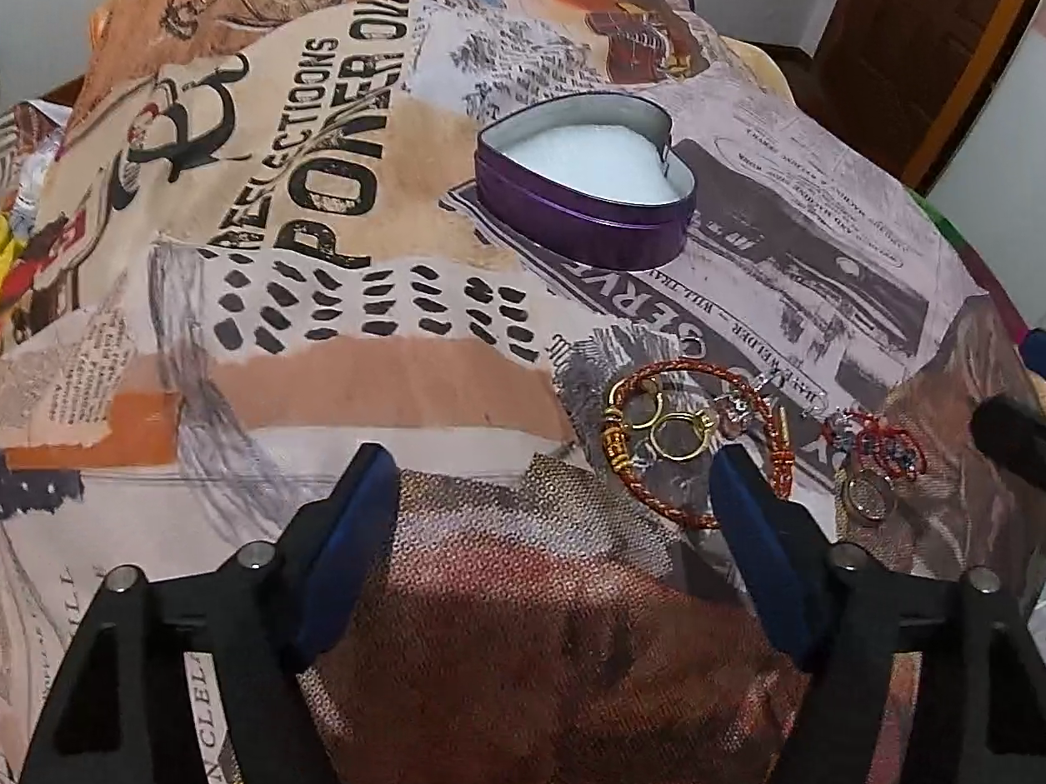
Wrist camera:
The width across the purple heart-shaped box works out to 9.7 centimetres.
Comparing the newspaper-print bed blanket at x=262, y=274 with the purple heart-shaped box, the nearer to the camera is the newspaper-print bed blanket.
